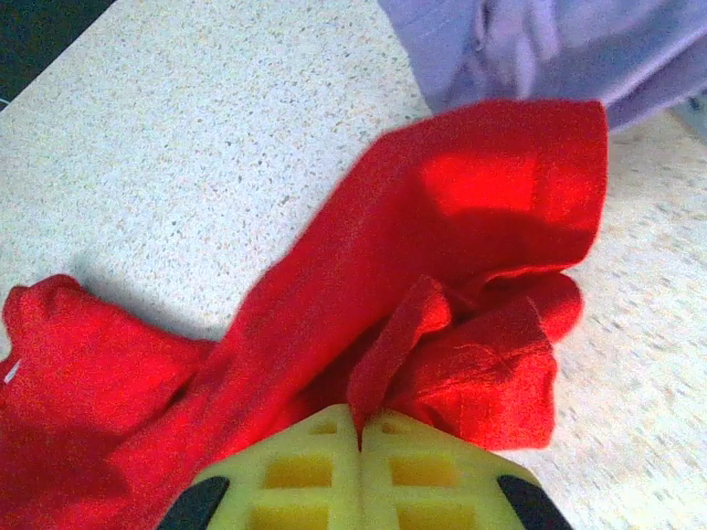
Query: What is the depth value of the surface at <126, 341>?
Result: Roughly 32.5 centimetres
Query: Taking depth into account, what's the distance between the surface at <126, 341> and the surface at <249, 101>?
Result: Roughly 20.4 centimetres
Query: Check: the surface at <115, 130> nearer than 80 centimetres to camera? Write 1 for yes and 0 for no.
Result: 1
